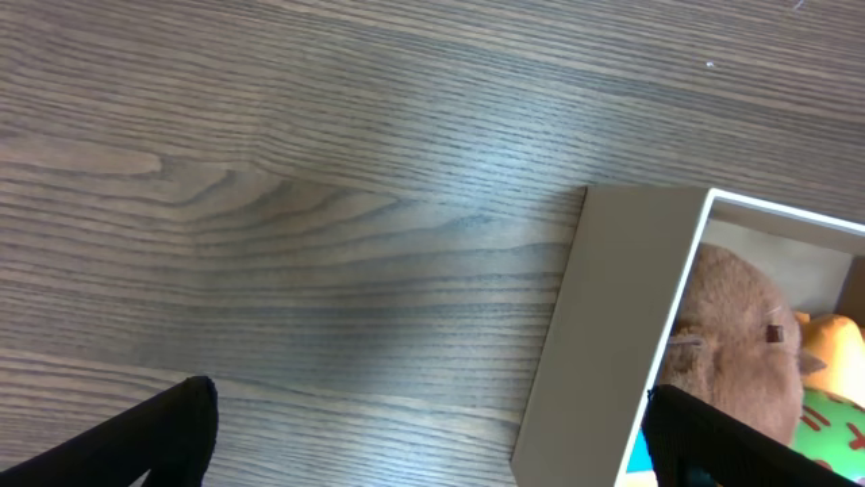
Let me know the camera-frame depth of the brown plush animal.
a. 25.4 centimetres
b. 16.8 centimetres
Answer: b. 16.8 centimetres
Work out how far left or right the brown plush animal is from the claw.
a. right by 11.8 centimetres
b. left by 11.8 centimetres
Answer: a. right by 11.8 centimetres
